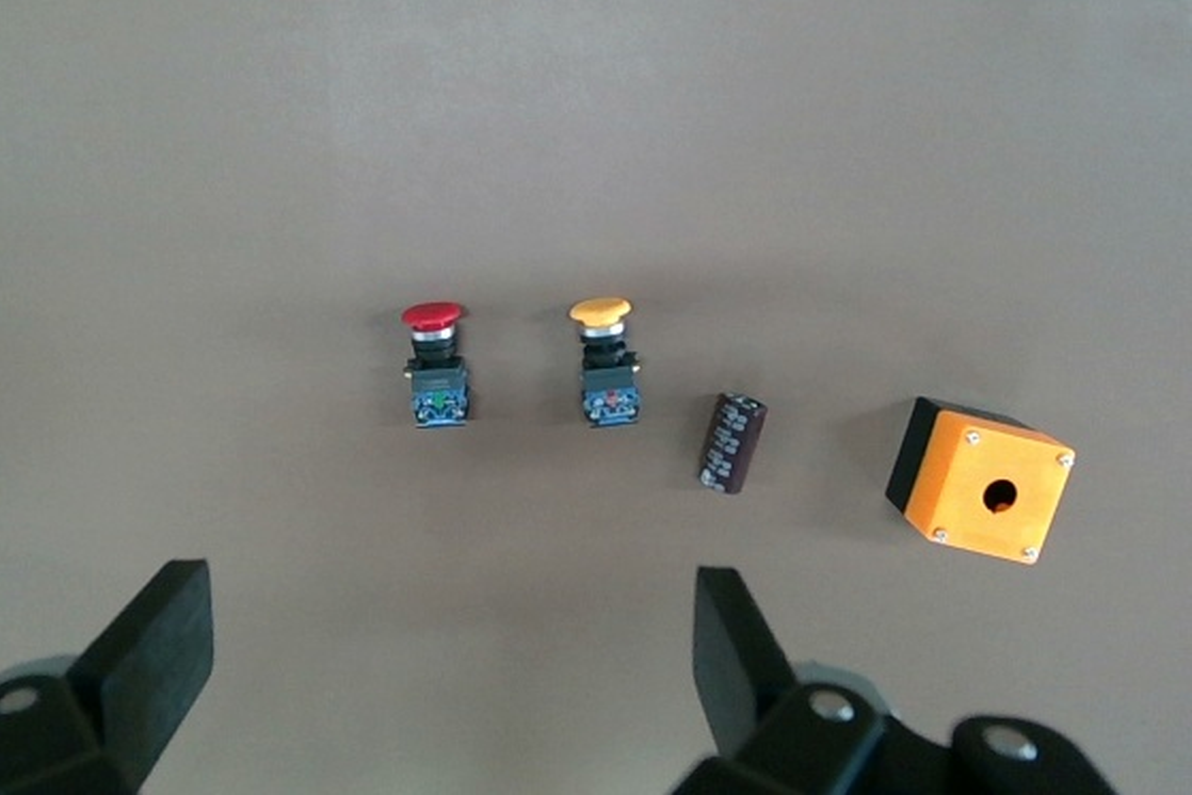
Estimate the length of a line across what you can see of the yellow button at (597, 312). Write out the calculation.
Actual span ≈ 3.7 cm
Opposite edges: (570, 312), (627, 312)
Apparent span = 627 - 570 = 57 px
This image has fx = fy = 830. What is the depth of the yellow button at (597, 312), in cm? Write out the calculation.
Depth = focal length * actual span / apparent span = 830 * 3.7 / 57 = 53.9 cm
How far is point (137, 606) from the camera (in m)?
0.13
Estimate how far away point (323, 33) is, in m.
0.53
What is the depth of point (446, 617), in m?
0.59
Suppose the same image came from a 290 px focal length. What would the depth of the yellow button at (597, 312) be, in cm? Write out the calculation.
Depth = focal length * actual span / apparent span = 290 * 3.7 / 57 = 18.8 cm
